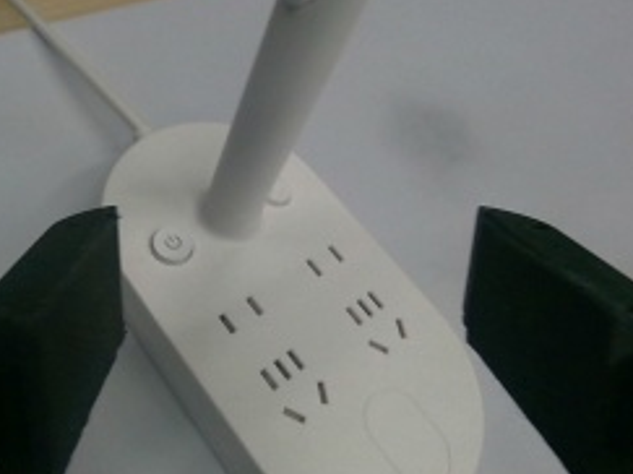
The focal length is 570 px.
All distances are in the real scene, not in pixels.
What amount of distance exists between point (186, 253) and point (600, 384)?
0.153 meters

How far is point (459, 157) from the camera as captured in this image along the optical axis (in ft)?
1.120

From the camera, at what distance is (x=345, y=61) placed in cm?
35.2

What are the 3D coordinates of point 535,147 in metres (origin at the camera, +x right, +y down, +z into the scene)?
(0.136, -0.057, 0.372)

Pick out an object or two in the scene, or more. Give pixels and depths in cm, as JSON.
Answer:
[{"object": "stem", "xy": [293, 63], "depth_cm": 15.0}, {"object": "round power button", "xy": [173, 246], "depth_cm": 20.5}]

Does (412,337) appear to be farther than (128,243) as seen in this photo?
Yes

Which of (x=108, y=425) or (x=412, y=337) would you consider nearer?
(x=108, y=425)

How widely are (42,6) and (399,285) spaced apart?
265 millimetres

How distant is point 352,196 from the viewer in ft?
0.974

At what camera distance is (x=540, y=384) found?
8.9cm

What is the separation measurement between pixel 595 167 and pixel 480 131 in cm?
8.1

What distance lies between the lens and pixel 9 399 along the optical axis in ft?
0.215

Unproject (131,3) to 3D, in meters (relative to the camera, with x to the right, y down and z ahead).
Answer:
(-0.108, -0.136, 0.312)

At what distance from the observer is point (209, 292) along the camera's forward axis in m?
0.203

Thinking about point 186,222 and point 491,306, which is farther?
point 186,222

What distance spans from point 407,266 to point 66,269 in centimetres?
22.5

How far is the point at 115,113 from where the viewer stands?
26.8 centimetres

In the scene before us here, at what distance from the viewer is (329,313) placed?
8.55 inches
